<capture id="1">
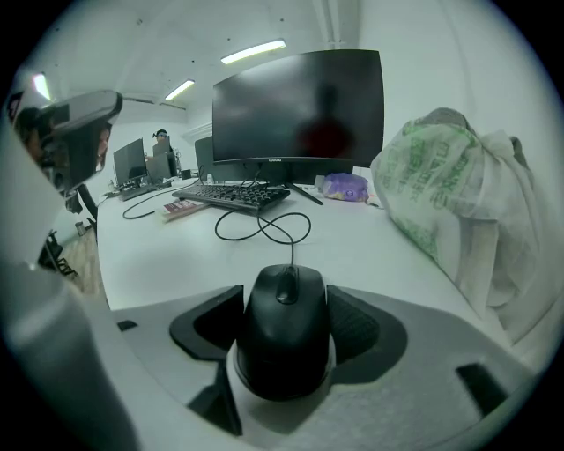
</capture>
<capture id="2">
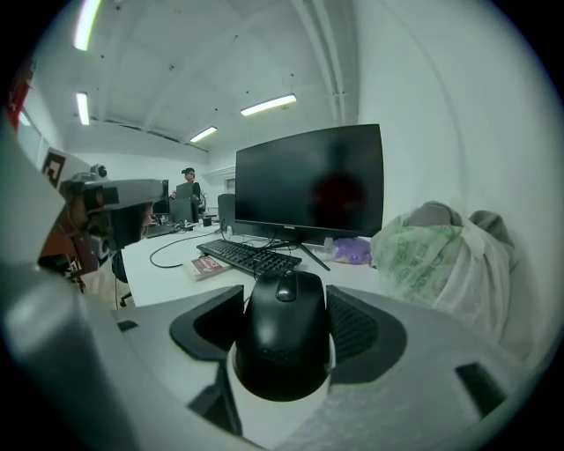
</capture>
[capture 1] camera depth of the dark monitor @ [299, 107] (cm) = 32.3
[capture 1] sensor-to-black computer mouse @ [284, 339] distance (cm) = 6.2
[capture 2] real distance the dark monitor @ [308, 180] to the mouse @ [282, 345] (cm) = 46.5
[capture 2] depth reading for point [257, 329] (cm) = 6.8
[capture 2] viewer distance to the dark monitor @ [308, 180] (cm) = 46.0
